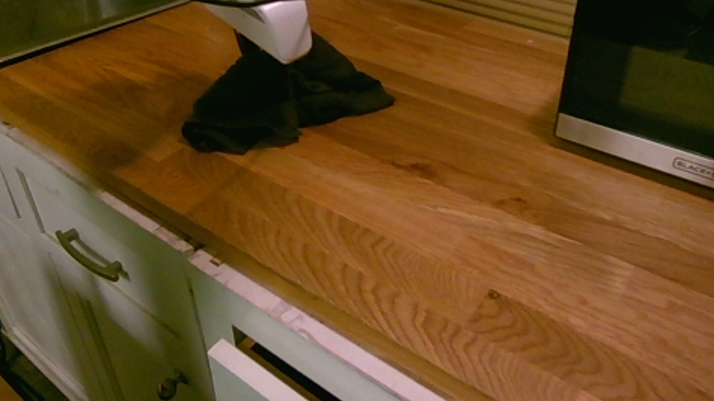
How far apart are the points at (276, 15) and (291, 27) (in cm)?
2.2
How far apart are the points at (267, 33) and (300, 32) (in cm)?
3.7
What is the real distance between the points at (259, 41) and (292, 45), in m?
0.05
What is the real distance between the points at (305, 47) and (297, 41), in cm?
1.3
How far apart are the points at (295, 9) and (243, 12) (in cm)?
8.0
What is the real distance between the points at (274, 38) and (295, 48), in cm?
2.6
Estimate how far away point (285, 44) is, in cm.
61.8
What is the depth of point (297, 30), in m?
0.62
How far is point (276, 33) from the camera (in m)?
0.61
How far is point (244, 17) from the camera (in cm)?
66.2
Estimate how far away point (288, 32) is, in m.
0.61
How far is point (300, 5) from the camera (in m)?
0.61
